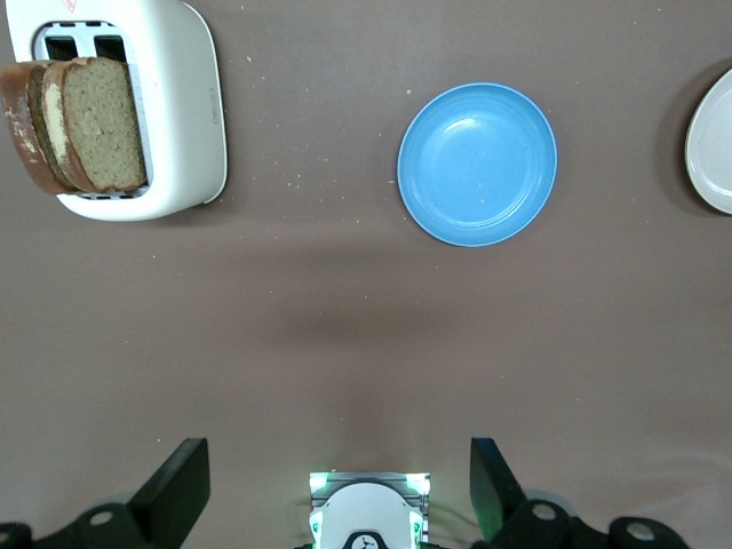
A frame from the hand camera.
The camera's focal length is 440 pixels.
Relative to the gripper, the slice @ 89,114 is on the left.
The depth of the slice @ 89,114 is thirty-six centimetres.
